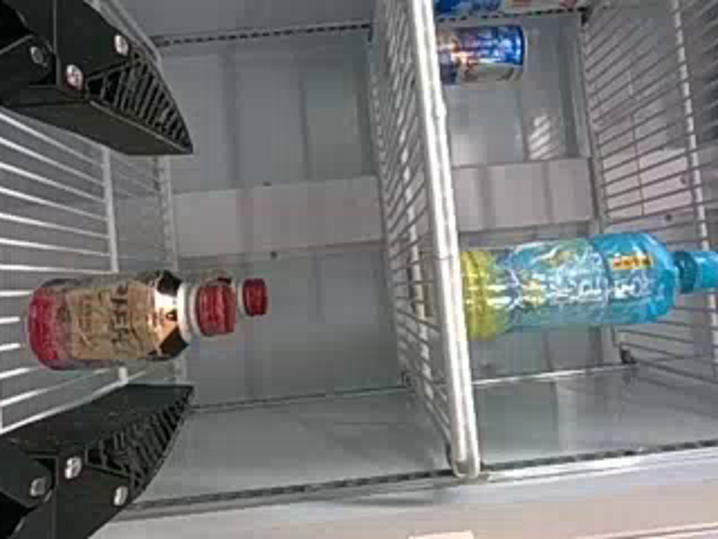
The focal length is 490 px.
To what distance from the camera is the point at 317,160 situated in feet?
2.137

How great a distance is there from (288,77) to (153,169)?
21.5cm

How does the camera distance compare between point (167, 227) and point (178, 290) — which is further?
point (167, 227)

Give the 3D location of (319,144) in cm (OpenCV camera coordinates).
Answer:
(-5.3, -16.7, 65.1)

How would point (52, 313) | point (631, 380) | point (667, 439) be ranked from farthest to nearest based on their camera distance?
1. point (631, 380)
2. point (667, 439)
3. point (52, 313)

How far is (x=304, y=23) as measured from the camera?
602mm

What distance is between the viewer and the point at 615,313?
1.098 ft

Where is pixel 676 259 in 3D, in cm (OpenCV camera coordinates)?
(23.4, -0.7, 35.6)

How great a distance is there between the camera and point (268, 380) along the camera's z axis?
64.9cm

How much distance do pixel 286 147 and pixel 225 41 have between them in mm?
152

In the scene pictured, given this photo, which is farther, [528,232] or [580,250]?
[528,232]

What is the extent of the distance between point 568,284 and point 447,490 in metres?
0.160

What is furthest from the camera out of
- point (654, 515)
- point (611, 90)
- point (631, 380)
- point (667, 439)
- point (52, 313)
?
point (611, 90)

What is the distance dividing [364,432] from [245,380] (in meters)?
0.251

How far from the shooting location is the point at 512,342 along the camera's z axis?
645mm

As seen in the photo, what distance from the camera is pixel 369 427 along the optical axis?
46.7 cm

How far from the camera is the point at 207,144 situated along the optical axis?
25.45 inches

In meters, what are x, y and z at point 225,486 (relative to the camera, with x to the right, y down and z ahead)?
(-0.098, 0.158, 0.355)

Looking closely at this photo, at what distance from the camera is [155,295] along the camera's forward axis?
0.329 m

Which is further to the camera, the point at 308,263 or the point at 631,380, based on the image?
the point at 308,263

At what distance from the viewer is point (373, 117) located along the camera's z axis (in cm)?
64.2

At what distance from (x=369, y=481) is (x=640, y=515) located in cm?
16.2

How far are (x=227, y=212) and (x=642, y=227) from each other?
53.2cm
